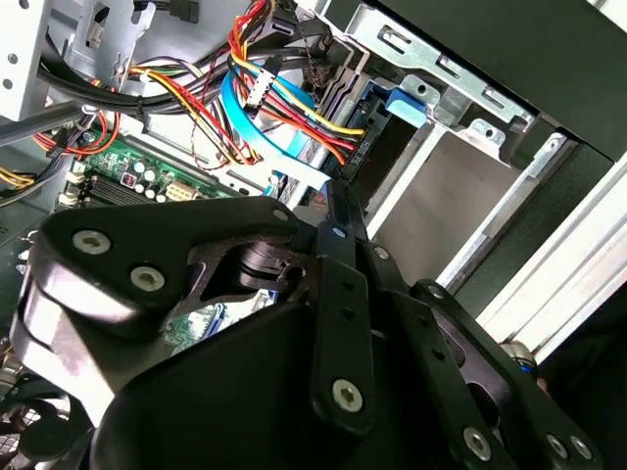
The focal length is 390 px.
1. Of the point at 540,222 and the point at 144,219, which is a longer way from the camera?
The point at 540,222.
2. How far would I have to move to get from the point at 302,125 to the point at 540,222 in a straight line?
Roughly 11.1 centimeters.
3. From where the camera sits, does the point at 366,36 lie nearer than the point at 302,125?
Yep.
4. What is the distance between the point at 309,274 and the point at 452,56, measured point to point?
Roughly 9.9 centimeters.
